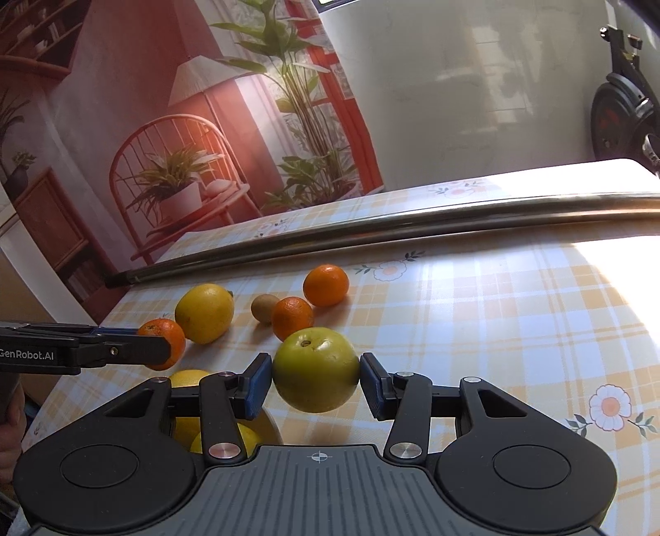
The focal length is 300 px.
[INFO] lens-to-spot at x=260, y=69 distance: 81.0 centimeters
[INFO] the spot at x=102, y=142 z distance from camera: 70.1 centimeters
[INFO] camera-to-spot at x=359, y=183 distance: 112.7 centimeters
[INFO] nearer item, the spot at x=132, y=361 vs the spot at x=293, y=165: the spot at x=132, y=361
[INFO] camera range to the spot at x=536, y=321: 17.1 centimeters
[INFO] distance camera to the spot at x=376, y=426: 17.0 centimeters
